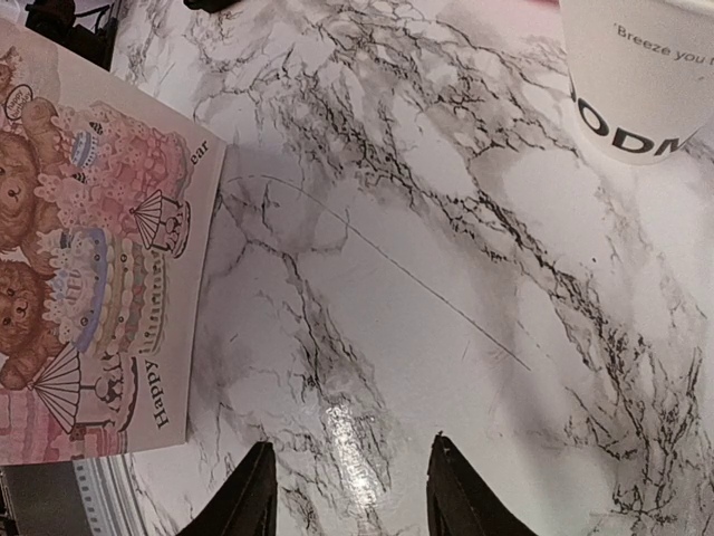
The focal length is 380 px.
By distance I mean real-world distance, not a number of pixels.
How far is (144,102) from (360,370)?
19.3cm

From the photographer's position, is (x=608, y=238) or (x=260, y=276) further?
(x=260, y=276)

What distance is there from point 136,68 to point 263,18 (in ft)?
0.68

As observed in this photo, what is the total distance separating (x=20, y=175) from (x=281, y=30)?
220 mm

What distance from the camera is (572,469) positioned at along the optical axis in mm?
128

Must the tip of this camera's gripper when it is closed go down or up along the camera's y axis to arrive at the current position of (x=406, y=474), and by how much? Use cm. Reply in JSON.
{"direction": "down", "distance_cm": 4.5}

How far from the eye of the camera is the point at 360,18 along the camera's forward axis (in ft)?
0.75

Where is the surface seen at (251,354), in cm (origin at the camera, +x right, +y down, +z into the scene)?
(-5.5, 5.1, 21.0)

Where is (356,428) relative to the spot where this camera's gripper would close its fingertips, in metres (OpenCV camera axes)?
(0.003, 0.027, 0.082)

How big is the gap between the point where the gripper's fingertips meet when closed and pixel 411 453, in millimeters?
81

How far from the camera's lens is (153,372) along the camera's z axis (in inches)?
7.88

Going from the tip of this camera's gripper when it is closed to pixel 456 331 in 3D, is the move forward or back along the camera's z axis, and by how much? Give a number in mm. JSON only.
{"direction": "forward", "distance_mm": 71}

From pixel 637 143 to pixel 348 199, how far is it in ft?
0.47

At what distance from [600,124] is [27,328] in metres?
0.27

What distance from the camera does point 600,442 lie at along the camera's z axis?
126 mm

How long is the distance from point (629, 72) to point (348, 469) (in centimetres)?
20.1

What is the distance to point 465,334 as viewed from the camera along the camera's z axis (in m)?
0.16

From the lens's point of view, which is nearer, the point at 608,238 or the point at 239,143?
the point at 608,238

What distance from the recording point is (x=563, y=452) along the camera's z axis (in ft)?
0.43

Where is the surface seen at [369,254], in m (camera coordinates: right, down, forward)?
(0.011, -0.006, 0.191)

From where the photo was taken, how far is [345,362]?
0.607 ft

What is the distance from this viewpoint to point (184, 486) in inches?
8.47

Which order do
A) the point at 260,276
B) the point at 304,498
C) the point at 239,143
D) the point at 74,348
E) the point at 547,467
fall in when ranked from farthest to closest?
the point at 239,143 → the point at 260,276 → the point at 304,498 → the point at 74,348 → the point at 547,467

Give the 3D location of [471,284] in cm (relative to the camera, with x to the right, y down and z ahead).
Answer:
(5.5, 0.8, 16.6)

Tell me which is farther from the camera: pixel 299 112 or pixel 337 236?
pixel 299 112

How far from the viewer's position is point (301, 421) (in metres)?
0.19

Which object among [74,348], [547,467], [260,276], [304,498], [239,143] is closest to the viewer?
[547,467]
